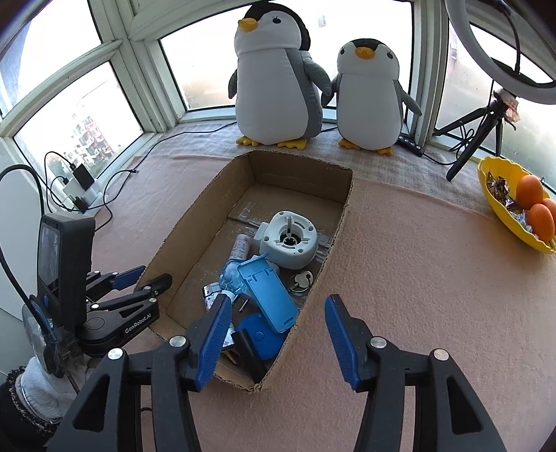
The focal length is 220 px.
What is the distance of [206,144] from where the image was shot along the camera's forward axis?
493 mm

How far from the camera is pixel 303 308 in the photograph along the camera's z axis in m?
0.166

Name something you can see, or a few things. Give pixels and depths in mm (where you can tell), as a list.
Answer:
- yellow bowl [492,194]
- white plug adapter [289,238]: 243 mm
- tripod [481,135]
- open cardboard box [190,226]: 266 mm
- blue phone stand [267,292]: 209 mm

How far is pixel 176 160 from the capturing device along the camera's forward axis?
473 millimetres

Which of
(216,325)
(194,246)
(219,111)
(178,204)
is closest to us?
(216,325)

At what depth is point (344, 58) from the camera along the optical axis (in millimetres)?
274

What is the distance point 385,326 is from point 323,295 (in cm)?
7.9

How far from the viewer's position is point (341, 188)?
286 millimetres

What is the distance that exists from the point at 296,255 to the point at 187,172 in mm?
326

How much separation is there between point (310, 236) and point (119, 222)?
39.6 cm

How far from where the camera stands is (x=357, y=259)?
0.833 ft

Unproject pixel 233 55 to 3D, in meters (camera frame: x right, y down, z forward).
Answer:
(-0.110, -0.430, 0.427)

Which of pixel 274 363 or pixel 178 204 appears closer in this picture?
pixel 274 363

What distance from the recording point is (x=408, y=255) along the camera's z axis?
0.244m

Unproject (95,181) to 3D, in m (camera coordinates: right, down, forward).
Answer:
(-0.477, -0.127, 0.428)

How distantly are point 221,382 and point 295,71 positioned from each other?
0.462 meters

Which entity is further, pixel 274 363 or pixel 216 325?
pixel 274 363

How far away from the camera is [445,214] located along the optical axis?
270mm
